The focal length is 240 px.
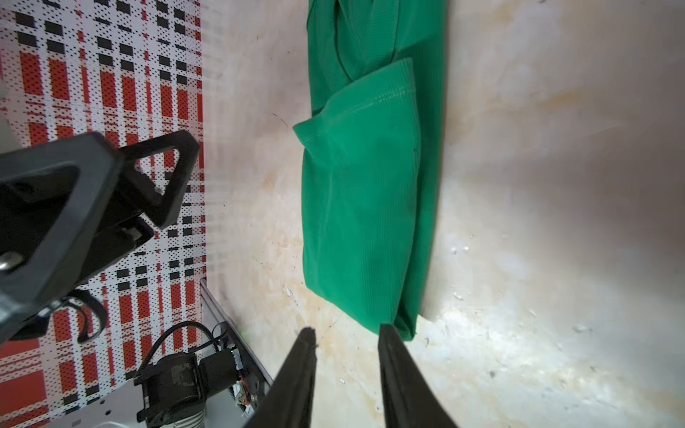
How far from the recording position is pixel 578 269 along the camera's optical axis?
0.119m

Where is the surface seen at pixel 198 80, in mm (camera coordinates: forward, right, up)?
(637, -393, 322)

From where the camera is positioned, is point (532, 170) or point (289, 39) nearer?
point (532, 170)

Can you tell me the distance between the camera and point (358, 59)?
0.640ft

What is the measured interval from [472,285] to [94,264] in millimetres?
236

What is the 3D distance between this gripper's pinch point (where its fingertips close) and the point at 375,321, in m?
0.088

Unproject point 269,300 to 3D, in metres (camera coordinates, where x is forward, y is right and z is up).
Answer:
(0.376, -0.121, -0.134)

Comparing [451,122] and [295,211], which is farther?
[295,211]

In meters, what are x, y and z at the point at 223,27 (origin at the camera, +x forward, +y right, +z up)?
(0.459, -0.237, 0.327)

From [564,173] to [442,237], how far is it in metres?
0.073

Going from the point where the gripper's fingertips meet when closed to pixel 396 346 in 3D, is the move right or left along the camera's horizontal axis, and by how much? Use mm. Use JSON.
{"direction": "right", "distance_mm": 18}

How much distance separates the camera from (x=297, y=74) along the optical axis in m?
0.286

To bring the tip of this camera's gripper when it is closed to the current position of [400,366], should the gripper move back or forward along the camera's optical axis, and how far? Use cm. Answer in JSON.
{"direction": "back", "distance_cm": 2.3}

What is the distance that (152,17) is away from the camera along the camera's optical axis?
55.6 centimetres

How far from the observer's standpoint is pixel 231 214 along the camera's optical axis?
47.9cm

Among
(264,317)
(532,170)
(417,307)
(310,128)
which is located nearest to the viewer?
(532,170)

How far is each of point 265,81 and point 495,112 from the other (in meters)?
0.312

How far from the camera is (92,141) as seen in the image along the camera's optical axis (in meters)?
0.110

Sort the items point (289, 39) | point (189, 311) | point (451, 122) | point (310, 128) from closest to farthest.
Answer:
point (451, 122)
point (310, 128)
point (289, 39)
point (189, 311)

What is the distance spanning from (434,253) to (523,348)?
69mm

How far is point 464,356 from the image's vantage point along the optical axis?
16.2 cm

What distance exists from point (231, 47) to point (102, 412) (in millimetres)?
557

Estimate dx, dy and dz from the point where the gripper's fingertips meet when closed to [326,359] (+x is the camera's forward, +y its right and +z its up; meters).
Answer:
(0.182, -0.022, -0.111)

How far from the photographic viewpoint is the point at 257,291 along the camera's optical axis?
405 mm

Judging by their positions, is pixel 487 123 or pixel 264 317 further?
pixel 264 317

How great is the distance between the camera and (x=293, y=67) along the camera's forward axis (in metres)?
0.290

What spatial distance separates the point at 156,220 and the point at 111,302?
1.935 feet
